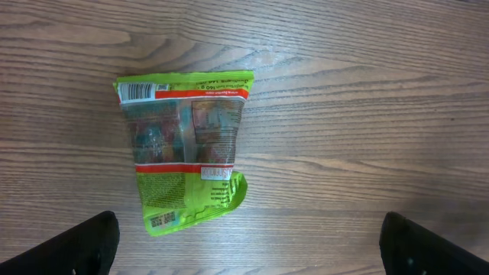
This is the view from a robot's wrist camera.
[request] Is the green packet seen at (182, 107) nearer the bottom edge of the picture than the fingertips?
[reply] No.
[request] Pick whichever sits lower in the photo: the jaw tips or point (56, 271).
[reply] Point (56, 271).
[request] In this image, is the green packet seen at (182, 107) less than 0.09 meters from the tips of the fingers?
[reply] No.
